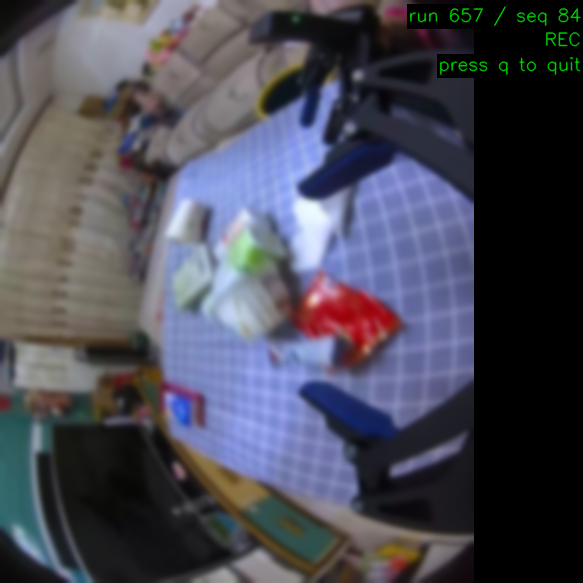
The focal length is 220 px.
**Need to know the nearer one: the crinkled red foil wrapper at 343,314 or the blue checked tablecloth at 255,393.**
the crinkled red foil wrapper

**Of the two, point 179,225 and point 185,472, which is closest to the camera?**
point 179,225

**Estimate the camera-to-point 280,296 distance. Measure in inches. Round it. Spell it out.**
nine inches

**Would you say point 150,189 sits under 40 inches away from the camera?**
no

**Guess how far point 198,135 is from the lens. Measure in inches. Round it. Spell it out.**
fifty-five inches

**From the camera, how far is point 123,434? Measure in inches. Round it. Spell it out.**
fifty-four inches

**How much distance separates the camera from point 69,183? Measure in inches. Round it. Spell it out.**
seventy-three inches

